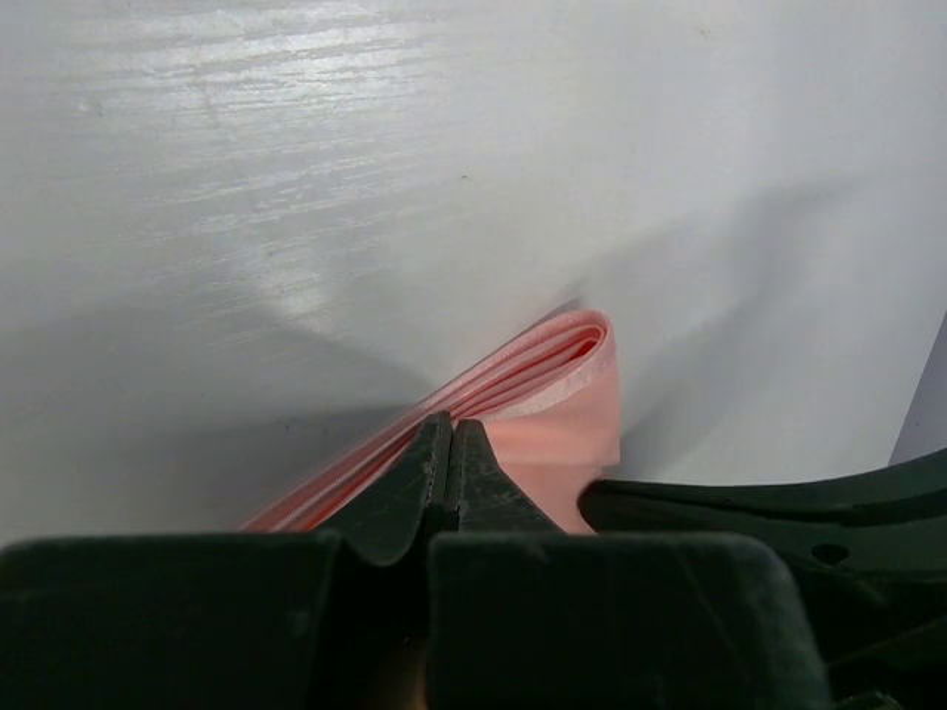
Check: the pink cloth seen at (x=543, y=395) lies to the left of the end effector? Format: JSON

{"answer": false}

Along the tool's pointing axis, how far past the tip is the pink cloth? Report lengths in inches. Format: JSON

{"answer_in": 0.7}

